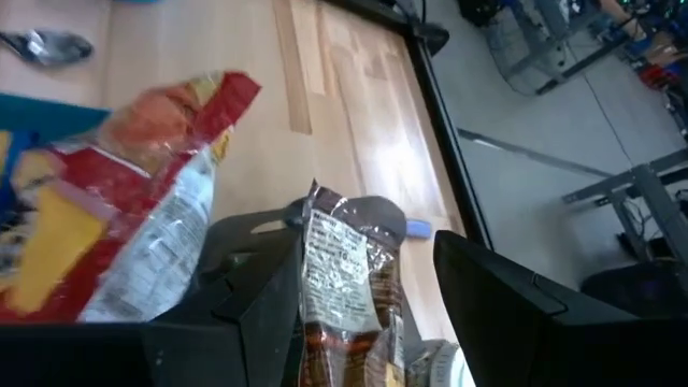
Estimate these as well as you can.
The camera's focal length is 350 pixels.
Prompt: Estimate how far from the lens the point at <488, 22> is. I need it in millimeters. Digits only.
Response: 3031

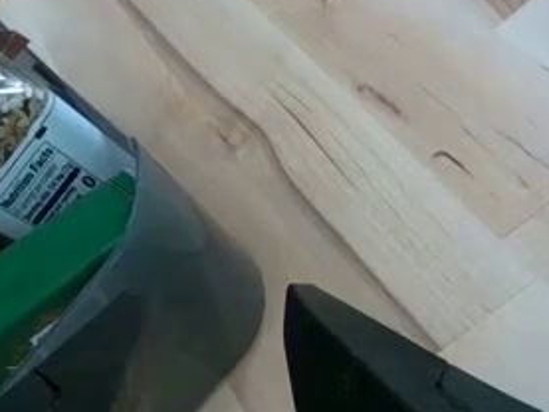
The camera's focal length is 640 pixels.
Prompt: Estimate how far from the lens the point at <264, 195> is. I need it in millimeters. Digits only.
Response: 224

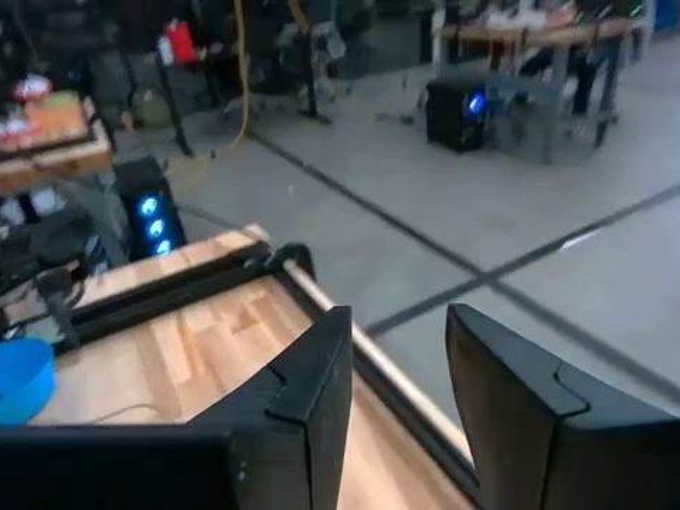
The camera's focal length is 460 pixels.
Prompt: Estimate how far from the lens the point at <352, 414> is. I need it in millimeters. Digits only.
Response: 476

